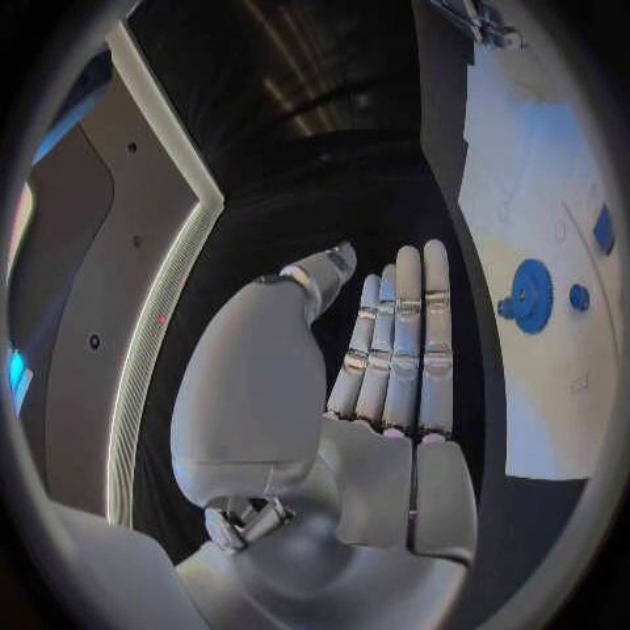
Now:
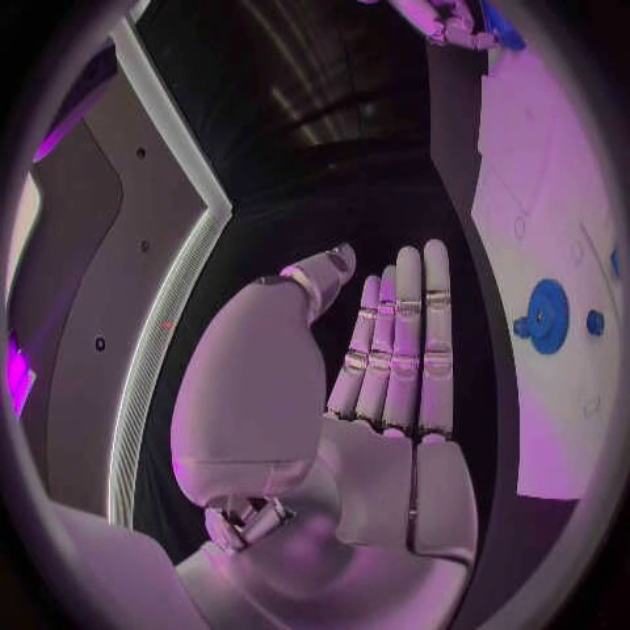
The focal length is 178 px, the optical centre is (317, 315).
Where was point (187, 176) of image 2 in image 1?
[178, 170]
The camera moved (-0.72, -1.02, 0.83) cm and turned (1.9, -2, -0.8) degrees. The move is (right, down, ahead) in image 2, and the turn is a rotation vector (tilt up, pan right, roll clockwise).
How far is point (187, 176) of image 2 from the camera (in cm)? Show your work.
Same point in image 1: (178, 170)
Lens distortion: too large to triangulate
Depth by eye ~ 127.2 cm
